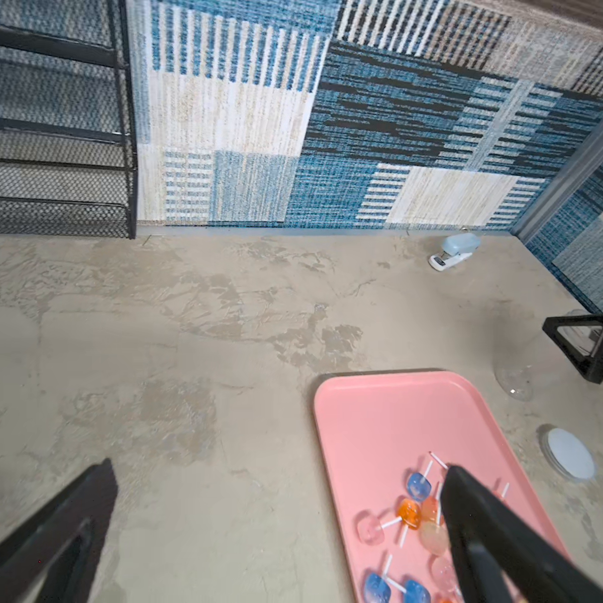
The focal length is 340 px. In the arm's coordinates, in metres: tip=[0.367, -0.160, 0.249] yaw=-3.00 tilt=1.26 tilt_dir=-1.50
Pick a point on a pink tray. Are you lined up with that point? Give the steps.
Pink tray: pixel (386, 417)
Spot straight below the gripper: (212, 590)
Offset right in the picture ≈ 0.172 m
Offset up in the picture ≈ 0.142 m
Picture right, in the arm's axes = (cos(yaw), sin(yaw)) = (cos(-3.00), sin(-3.00)) = (-0.990, -0.141)
Picture up, in the arm's axes = (-sin(yaw), cos(yaw)) = (0.141, -0.990)
Move = offset right × picture right + offset up × picture up = 0.172 × (-0.990, -0.141) + 0.142 × (0.141, -0.990) = (-0.150, -0.165) m
New position = tip + move = (0.367, -0.160) + (-0.150, -0.165) = (0.217, -0.325) m
Distance to move = √((-0.150)² + (-0.165)²) = 0.223 m
Lined up (within 0.02 m)? 0.223 ≥ 0.02, so no
